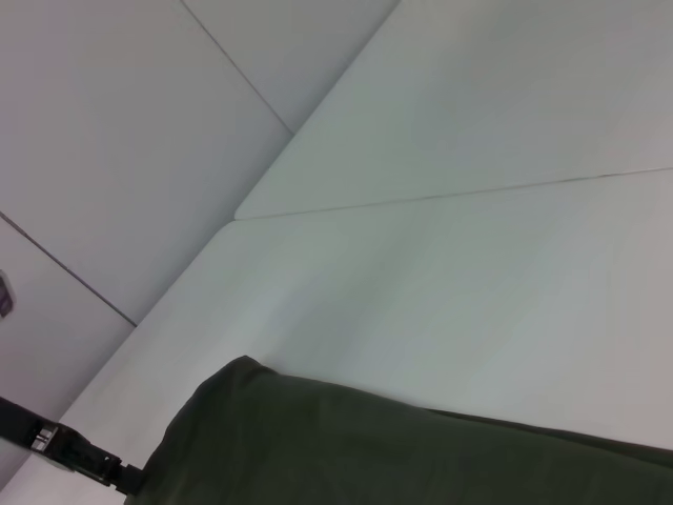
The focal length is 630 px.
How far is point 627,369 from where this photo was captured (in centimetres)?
35.0

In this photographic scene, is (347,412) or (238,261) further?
(238,261)

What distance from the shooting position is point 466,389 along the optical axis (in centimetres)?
41.3

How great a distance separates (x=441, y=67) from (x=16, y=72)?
0.529 meters

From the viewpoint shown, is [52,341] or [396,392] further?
[52,341]

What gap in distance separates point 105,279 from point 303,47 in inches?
18.98

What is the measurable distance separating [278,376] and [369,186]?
0.878 ft

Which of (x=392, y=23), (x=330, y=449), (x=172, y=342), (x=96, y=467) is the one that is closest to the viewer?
(x=330, y=449)

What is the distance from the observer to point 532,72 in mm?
662

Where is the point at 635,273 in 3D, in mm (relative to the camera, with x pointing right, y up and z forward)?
(179, -11, 393)

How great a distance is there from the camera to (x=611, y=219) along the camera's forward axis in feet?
1.441

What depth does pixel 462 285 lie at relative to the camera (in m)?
0.489

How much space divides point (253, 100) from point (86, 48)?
0.827 feet

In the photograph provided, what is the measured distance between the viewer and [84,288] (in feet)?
2.800

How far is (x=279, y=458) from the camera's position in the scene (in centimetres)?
45.6

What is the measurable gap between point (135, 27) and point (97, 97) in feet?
0.360

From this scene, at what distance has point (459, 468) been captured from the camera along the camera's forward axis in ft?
1.160

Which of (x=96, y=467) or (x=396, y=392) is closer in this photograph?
(x=396, y=392)

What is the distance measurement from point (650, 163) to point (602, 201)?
4.2 centimetres

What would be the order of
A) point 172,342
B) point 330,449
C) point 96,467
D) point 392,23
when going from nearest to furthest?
point 330,449 → point 96,467 → point 172,342 → point 392,23

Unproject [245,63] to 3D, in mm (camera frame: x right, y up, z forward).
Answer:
(-148, 292, 975)

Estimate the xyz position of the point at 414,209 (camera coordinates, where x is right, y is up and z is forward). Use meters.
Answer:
(0.070, 0.044, 0.618)

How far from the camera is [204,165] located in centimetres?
94.8
